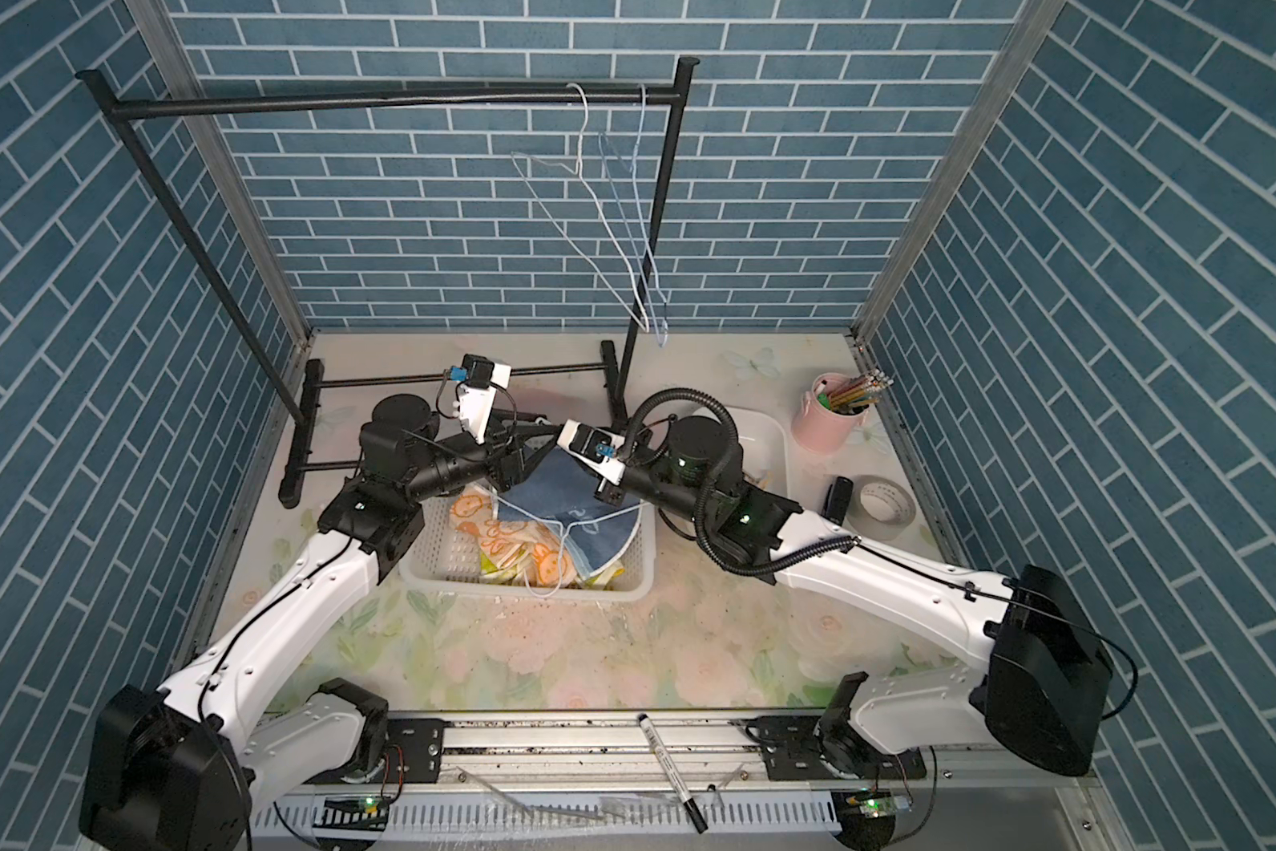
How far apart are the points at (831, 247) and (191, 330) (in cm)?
111.0
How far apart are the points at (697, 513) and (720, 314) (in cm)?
76.3
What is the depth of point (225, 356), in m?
1.000
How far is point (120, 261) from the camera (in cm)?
74.5
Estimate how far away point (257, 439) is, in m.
1.115
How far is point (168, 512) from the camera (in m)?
0.845
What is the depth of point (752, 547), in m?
0.569
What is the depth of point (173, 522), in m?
0.863
